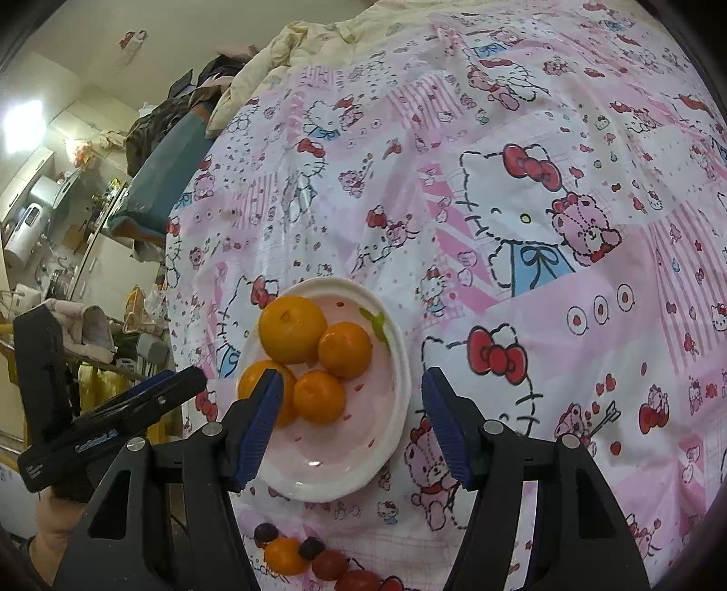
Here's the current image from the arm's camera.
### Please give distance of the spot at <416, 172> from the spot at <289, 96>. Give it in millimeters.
368 millimetres.

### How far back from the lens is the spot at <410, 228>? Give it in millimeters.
240 millimetres.

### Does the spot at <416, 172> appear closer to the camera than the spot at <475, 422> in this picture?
No.

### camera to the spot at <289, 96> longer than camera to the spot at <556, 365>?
Yes.

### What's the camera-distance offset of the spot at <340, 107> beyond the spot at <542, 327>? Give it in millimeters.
235 millimetres.

